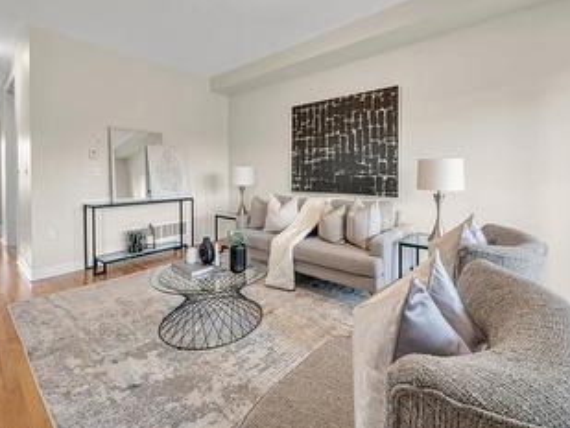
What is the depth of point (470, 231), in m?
1.605
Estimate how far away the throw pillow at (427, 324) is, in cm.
68.5
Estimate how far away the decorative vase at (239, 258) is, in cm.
253.9
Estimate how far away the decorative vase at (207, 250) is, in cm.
256.3
